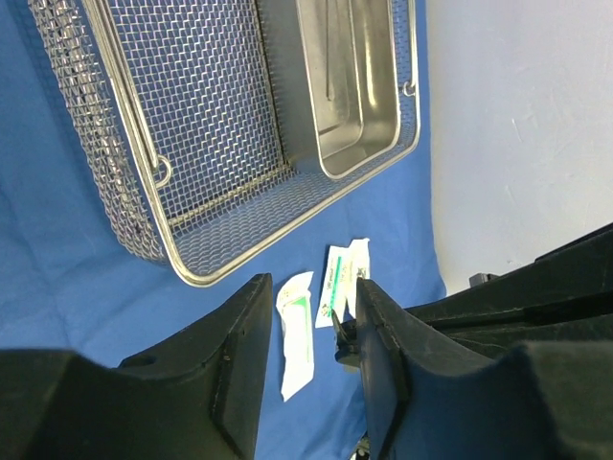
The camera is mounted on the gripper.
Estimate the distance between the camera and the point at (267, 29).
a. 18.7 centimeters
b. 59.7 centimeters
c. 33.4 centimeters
c. 33.4 centimeters
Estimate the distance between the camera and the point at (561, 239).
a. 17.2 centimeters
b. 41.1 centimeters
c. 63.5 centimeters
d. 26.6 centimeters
c. 63.5 centimeters
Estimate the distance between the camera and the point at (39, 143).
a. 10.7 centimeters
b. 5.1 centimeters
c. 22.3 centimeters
c. 22.3 centimeters
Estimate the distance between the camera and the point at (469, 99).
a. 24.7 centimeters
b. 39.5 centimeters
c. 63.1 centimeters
c. 63.1 centimeters
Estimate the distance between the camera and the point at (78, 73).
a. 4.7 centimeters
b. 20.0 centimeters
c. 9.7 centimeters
b. 20.0 centimeters
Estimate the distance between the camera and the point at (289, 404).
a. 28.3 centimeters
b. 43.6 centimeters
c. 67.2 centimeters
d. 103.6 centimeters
b. 43.6 centimeters
